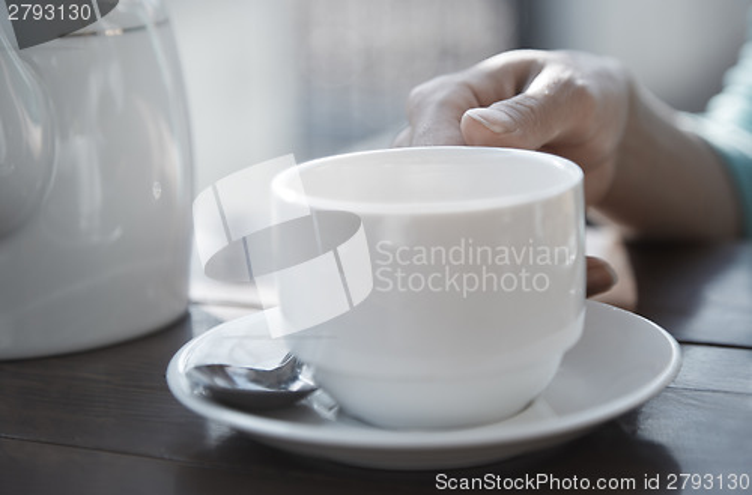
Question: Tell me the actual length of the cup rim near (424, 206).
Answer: In the real world, the longest dimension of the cup rim near (424, 206) is about 8.7 cm.

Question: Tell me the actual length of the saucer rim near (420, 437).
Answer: In the real world, the longest dimension of the saucer rim near (420, 437) is about 13.0 cm.

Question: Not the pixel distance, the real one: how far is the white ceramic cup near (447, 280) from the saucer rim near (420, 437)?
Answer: The real-world distance between the white ceramic cup near (447, 280) and the saucer rim near (420, 437) is approximately 4.2 cm.

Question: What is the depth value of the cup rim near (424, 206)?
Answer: In this image, the depth of the cup rim near (424, 206) is roughly 39.3 cm.

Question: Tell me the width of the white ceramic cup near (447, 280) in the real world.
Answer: The white ceramic cup near (447, 280) has a width of 8.5 cm.

